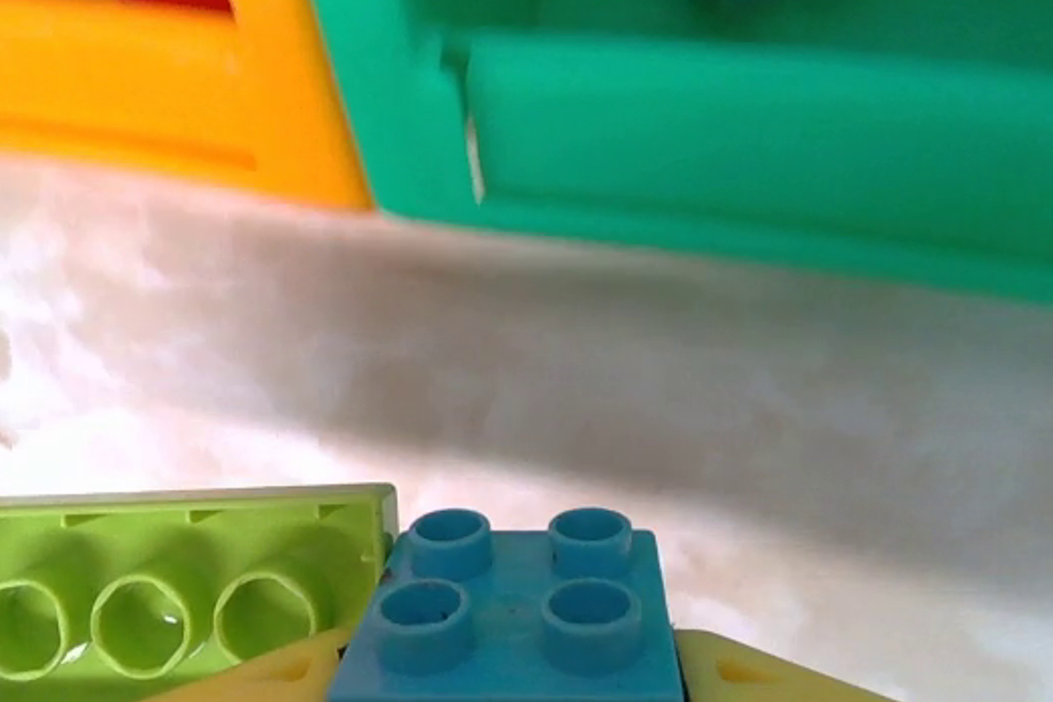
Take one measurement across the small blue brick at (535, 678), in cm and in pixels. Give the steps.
Physical size: about 3.2 cm
Edge pixels: (335, 678), (680, 678)
Size in pixels = 680 - 335 = 345 px
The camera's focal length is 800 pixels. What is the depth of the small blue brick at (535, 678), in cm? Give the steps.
Depth = focal length * physical size / size in pixels = 800 * 3.2 / 345 = 7.4 cm
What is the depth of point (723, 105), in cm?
8.5
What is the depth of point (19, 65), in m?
0.112
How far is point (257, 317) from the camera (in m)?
0.153
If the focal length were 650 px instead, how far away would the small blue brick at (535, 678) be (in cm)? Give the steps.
Depth = focal length * physical size / size in pixels = 650 * 3.2 / 345 = 6.0 cm
